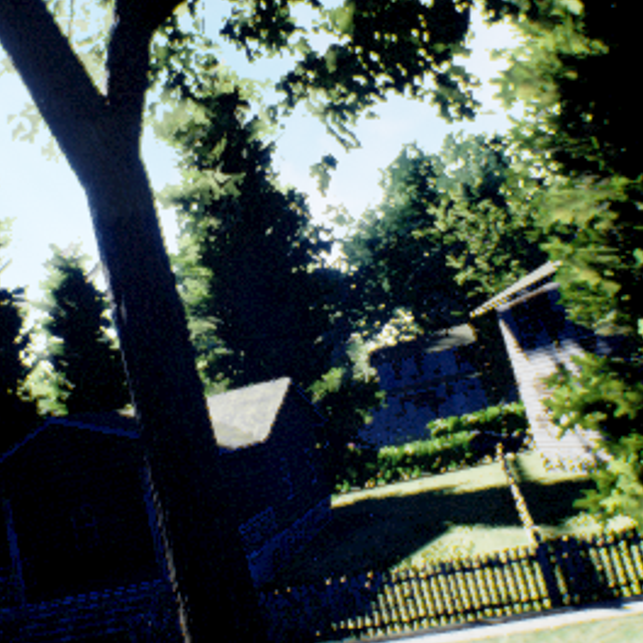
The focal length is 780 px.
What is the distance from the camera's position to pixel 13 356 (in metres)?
33.6

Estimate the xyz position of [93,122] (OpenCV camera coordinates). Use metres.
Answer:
(-1.35, -1.17, 4.39)

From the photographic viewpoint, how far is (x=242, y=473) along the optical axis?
95.3 ft

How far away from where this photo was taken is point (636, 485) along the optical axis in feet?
51.7

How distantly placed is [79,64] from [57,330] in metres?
40.5

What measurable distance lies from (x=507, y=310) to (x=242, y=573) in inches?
1372

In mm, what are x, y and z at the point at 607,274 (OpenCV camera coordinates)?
(6004, -1094, 17373)

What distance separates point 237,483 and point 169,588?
559 centimetres

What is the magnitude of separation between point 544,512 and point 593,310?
40.1 feet

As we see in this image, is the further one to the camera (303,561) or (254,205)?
(254,205)

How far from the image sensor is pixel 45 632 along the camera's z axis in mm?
23744

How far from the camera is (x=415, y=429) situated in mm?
79156

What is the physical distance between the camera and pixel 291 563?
28.5 m

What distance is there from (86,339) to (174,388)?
41.3m

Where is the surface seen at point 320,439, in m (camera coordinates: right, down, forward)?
(-0.32, 5.92, 40.72)

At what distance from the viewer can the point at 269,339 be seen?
41.8 m

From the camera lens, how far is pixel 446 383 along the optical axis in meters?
78.7

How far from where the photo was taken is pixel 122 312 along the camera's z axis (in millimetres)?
4302

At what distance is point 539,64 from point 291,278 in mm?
25129

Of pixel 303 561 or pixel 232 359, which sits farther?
pixel 232 359
